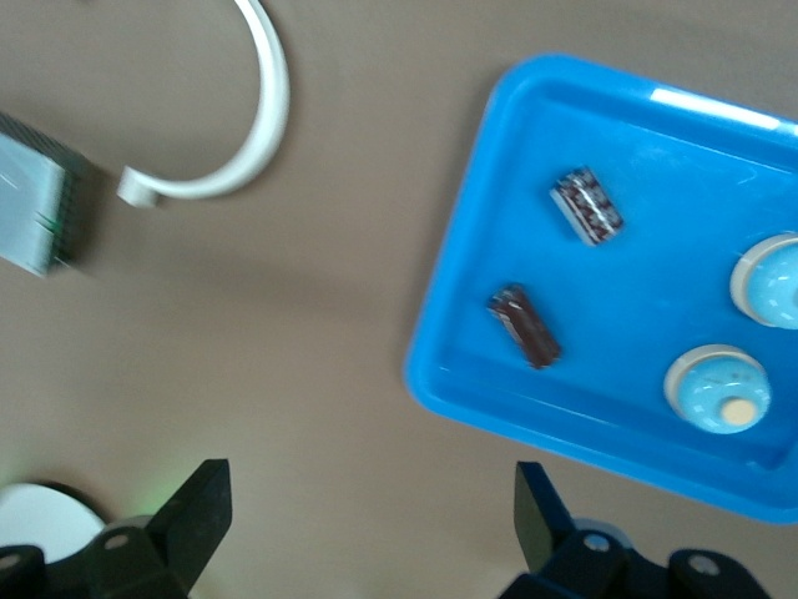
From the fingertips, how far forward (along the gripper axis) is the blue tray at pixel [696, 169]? about 17.0 cm
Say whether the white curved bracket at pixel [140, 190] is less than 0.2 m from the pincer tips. no
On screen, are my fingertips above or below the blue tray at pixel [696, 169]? below
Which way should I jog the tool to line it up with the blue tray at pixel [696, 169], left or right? right
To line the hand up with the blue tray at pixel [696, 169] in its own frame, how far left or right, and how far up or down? right: 20.7 cm, then up: 13.9 cm
